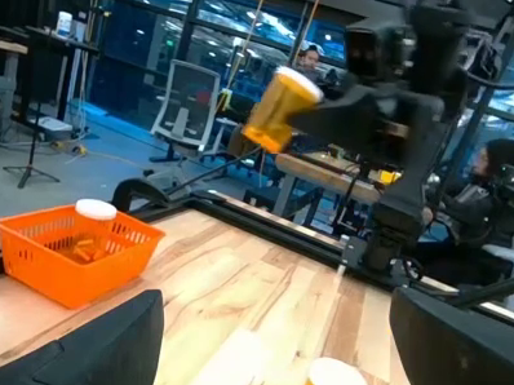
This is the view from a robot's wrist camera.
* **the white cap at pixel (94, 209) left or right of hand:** left
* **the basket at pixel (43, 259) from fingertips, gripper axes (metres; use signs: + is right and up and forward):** [-0.19, -0.09, 0.25]
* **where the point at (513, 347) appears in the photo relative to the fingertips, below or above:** below
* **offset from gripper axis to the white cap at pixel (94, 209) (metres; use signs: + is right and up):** [-0.18, -0.08]
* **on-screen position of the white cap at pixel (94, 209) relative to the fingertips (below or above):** above
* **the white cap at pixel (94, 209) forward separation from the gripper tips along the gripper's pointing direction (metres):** 0.36
